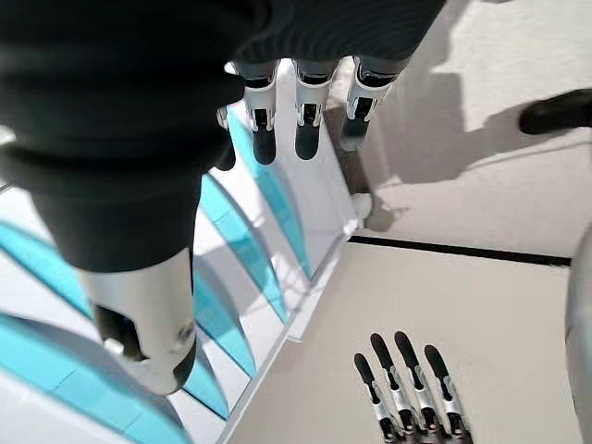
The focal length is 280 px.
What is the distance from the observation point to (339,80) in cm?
74.3

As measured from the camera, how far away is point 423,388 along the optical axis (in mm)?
265

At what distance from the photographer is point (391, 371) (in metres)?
0.269

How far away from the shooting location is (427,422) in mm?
253

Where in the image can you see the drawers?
(249, 250)

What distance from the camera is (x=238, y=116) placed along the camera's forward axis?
49.2 cm

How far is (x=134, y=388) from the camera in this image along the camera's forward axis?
39.8 cm

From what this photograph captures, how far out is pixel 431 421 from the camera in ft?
0.830

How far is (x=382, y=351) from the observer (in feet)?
0.923
